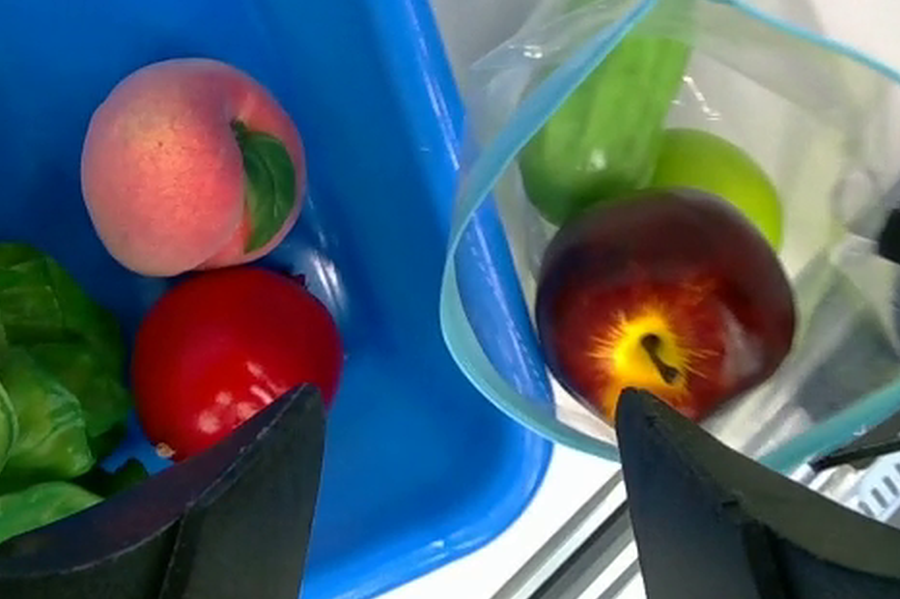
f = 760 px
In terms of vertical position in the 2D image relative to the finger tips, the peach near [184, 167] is further up.
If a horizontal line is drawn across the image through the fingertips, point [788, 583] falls below it.
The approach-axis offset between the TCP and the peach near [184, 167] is 0.102 m.
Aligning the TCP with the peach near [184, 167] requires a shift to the left.
